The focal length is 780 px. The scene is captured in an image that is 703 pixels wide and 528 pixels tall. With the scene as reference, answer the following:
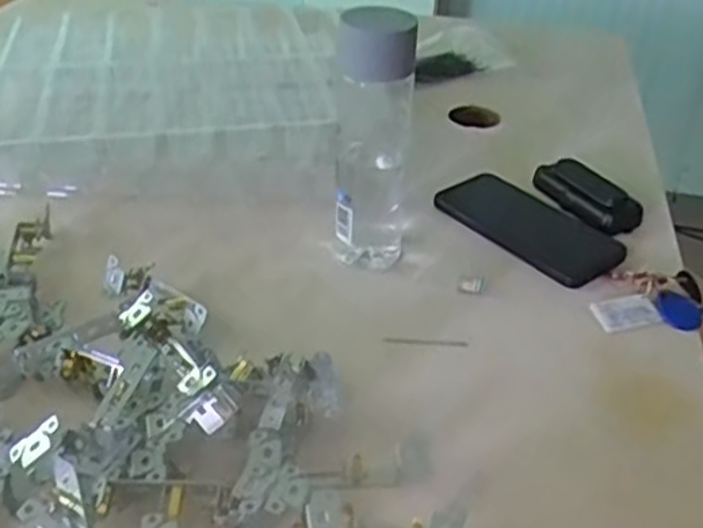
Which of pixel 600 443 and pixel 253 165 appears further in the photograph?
pixel 253 165

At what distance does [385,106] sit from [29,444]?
0.332m

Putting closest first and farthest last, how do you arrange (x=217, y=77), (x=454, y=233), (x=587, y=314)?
(x=587, y=314) → (x=454, y=233) → (x=217, y=77)

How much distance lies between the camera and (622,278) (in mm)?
637

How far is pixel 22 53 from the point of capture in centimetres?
82.6

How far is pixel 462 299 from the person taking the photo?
614 millimetres

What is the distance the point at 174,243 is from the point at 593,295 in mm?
348

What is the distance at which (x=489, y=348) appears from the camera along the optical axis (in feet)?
1.876

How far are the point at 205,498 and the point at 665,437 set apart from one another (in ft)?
0.939

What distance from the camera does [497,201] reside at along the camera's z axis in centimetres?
75.7

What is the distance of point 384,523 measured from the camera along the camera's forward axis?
1.471 ft

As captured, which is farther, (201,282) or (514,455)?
(201,282)

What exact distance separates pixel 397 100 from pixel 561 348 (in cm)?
21.9

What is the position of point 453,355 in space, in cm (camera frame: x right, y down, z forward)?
(7.4, 6.6, 57.0)

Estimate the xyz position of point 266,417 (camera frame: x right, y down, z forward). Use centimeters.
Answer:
(-5.2, 9.4, 48.1)

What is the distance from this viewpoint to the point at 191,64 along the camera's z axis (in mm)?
870

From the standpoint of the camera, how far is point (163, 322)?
55.8 centimetres

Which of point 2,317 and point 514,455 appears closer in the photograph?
point 514,455

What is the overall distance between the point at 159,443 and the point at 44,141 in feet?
1.162

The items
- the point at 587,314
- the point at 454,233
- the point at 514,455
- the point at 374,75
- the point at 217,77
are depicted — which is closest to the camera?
the point at 514,455

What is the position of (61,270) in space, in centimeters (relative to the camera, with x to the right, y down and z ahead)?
(-23.2, 0.5, 62.7)

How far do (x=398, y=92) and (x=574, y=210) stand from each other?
24.4 centimetres

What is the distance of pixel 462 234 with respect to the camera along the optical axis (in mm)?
702
